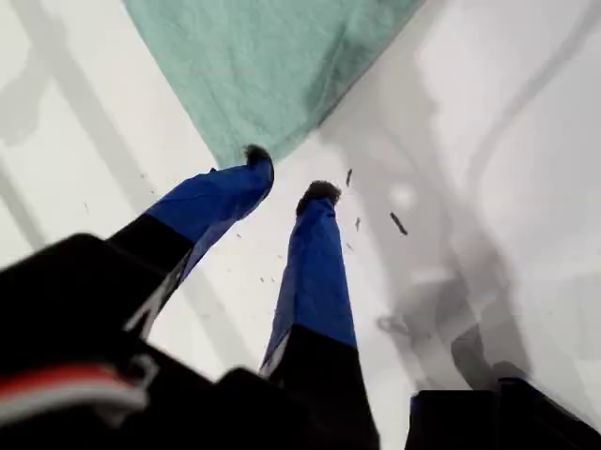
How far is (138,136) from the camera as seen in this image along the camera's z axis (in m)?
0.335

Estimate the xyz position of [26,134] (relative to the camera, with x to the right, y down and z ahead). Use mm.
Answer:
(-219, -74, 378)

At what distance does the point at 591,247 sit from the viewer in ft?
0.715

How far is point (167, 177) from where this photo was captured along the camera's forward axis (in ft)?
1.109

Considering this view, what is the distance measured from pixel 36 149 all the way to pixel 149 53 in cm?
14.8

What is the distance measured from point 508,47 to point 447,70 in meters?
0.029

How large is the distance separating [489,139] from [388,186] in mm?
63

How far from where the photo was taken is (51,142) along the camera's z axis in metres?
0.369

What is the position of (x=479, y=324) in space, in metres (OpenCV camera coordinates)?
(0.105, 0.058, 0.266)

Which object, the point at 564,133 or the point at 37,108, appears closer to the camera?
the point at 564,133

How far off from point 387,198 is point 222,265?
14.1 centimetres

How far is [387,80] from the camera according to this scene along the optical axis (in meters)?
0.249

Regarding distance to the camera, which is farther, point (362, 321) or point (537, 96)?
point (362, 321)

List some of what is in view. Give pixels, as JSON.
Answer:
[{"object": "tshirt", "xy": [273, 66]}]

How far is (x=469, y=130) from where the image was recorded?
9.11 inches

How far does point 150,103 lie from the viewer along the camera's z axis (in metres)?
0.319

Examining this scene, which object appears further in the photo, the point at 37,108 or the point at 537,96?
the point at 37,108

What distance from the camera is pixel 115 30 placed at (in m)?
0.307
